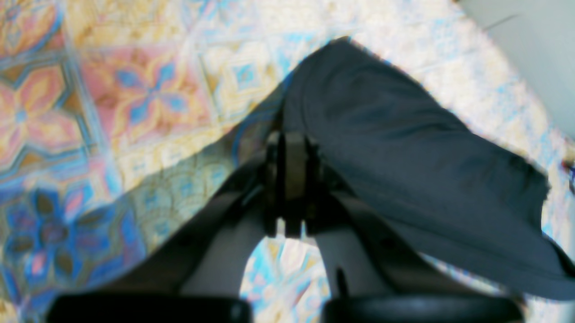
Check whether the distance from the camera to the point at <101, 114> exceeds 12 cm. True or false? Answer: true
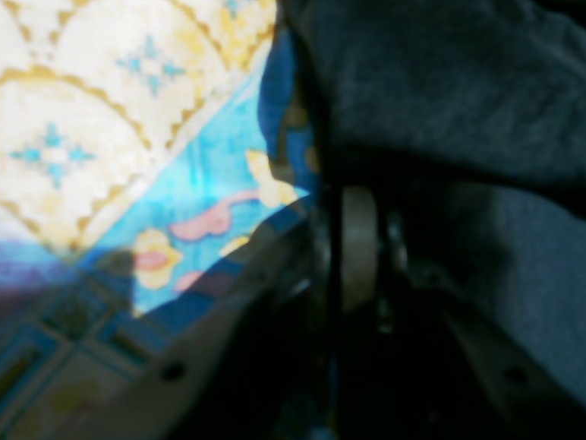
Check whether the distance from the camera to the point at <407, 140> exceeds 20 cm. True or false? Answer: false
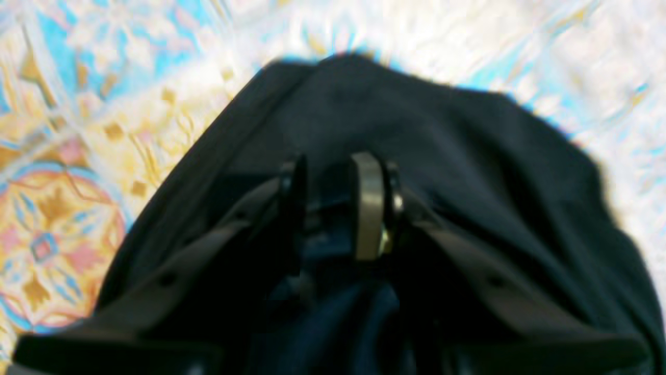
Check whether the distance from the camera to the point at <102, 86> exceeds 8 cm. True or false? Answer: true
